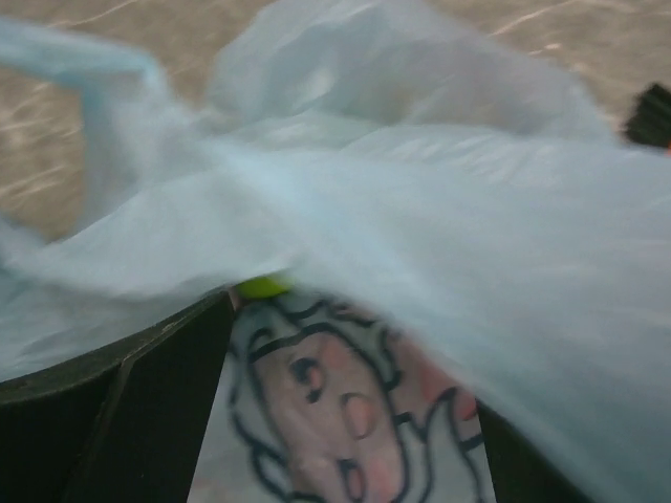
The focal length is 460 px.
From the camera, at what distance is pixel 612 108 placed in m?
0.23

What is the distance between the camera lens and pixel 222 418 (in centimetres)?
23.3

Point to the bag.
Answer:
[538, 240]

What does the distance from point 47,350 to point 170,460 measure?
0.11m

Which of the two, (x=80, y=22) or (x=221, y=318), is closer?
(x=221, y=318)

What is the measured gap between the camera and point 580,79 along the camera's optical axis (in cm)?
23.7

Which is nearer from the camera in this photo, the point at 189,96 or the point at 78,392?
the point at 78,392

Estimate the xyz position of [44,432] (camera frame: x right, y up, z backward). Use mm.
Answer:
(-40, -25, -65)

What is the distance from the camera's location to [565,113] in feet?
0.76

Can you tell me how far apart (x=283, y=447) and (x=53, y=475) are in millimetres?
170

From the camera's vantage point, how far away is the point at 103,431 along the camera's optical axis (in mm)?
79

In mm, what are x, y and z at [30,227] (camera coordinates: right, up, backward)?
(-184, 14, -284)

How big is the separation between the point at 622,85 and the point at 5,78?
0.39 meters

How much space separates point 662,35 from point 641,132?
6.2 centimetres

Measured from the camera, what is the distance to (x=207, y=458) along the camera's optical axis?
0.756 feet

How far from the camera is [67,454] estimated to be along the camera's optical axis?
0.07 metres

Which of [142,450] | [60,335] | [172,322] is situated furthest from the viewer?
[60,335]

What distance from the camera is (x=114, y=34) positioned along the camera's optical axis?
0.31 m
